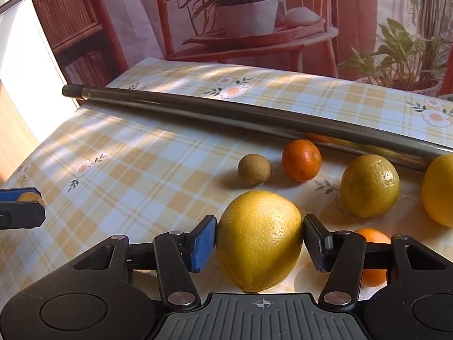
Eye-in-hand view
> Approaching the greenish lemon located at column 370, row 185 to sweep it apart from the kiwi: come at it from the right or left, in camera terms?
left
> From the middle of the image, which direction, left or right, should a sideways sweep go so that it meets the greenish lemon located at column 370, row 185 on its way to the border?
right
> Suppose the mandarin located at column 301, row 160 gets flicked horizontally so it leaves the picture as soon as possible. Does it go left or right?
right
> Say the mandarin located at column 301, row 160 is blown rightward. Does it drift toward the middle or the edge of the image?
the edge
